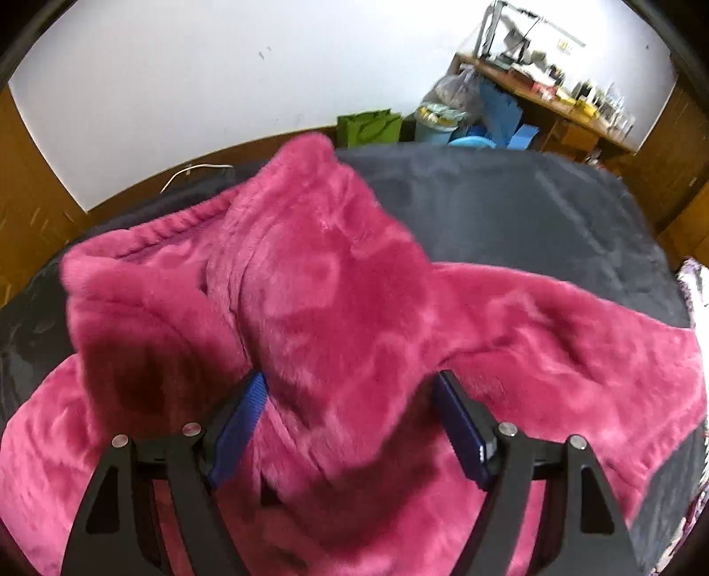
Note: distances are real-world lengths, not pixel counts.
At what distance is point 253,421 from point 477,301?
12.1 cm

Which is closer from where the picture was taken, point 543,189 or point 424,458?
point 424,458

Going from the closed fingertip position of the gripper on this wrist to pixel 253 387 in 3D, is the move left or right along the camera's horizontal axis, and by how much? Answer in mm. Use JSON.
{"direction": "left", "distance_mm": 37}

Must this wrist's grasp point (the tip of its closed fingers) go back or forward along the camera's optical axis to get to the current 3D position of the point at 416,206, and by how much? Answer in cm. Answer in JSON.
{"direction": "forward", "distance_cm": 4.5}

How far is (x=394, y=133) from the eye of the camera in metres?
1.147

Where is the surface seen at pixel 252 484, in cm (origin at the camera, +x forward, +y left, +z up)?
(9.1, 4.2, -7.8)

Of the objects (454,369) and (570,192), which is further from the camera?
(570,192)

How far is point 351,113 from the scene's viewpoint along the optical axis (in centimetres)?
112.5

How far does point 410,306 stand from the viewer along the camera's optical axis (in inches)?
4.53

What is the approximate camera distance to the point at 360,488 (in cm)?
9.3

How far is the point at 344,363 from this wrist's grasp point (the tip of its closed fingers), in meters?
0.032

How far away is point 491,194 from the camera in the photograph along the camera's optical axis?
0.191m

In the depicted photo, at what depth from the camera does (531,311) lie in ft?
0.437

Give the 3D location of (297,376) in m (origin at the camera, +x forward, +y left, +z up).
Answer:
(0.099, 0.020, -0.028)

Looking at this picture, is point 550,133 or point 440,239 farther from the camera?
point 550,133

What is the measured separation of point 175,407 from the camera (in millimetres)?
88

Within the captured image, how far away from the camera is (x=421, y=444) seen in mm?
98

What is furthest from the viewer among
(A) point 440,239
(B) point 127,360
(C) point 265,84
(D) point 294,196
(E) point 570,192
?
(C) point 265,84

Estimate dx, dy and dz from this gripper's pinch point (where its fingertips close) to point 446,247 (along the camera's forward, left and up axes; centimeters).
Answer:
(3.3, -6.1, 7.0)

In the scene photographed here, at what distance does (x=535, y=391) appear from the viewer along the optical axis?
103 mm

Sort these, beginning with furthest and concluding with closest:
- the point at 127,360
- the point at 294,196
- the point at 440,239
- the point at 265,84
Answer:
the point at 265,84 → the point at 440,239 → the point at 294,196 → the point at 127,360

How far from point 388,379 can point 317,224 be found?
0.230 feet

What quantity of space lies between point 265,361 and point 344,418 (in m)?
0.039

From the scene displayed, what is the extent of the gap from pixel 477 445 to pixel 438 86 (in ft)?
5.072

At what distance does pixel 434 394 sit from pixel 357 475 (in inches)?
1.85

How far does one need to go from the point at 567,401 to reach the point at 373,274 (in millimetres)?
120

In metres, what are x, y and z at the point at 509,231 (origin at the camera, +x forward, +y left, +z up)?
(0.176, -0.120, 0.053)
